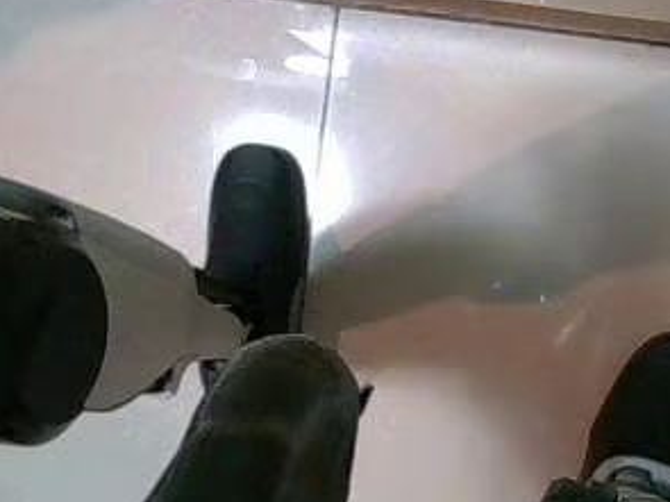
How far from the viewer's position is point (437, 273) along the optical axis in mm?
631

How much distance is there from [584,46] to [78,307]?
1.252 ft

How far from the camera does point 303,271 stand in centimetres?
64.7

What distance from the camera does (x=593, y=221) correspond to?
0.594 metres

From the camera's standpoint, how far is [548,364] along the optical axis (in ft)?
2.001

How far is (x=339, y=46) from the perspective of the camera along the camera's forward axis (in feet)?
2.095

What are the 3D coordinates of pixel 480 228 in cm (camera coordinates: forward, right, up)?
(61.9, 9.9, 1.5)

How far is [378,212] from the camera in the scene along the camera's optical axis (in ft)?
2.104

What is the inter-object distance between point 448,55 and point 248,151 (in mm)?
148

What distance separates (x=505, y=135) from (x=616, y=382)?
0.591ft

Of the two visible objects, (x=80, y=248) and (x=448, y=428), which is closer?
(x=80, y=248)

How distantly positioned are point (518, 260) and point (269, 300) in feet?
0.555

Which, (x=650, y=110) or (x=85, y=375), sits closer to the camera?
(x=85, y=375)

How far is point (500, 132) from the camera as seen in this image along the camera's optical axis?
609 mm

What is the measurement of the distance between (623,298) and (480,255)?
10.0 cm

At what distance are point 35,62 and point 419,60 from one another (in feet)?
0.910

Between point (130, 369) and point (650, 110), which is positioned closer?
point (130, 369)

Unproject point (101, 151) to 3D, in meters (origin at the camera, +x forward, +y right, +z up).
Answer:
(0.698, -0.165, 0.070)

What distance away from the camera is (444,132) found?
621mm

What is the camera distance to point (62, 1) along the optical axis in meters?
0.689

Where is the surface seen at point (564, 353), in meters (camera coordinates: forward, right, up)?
(0.606, 0.155, -0.069)
